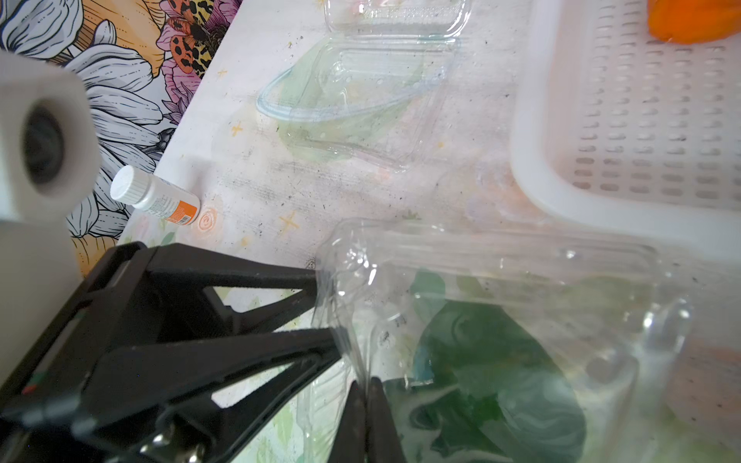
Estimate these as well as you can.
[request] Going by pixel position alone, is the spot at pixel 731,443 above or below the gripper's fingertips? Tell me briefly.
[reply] In the picture, the spot at pixel 731,443 is below the gripper's fingertips.
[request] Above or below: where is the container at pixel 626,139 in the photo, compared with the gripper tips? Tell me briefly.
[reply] In the photo, the container at pixel 626,139 is above the gripper tips.
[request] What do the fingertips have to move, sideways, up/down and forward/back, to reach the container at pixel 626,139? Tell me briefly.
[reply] Estimate: 18.9 cm right, 6.6 cm up and 13.8 cm forward.
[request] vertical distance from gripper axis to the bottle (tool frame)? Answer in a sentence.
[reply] Moving 0.8 cm up aligns it.
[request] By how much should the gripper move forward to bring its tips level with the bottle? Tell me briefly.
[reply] About 21.7 cm along the axis.
